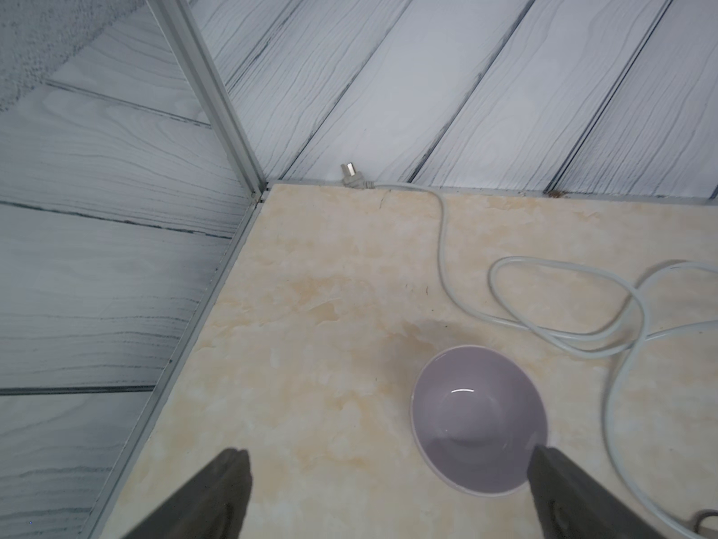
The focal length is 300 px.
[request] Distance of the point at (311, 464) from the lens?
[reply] Depth: 28.3 cm.
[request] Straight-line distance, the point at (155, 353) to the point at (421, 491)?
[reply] It's about 34.9 cm.
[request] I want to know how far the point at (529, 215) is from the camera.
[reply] It's roughly 42.8 cm from the lens.
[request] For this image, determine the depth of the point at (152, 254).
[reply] Roughly 40.0 cm from the viewpoint.
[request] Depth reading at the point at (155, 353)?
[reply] The point at (155, 353) sits about 39.4 cm away.
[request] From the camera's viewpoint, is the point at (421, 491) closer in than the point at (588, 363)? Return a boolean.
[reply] True
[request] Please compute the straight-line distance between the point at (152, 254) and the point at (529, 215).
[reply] It comes to 51.6 cm.
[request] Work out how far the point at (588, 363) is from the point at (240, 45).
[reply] 52.4 cm or so.
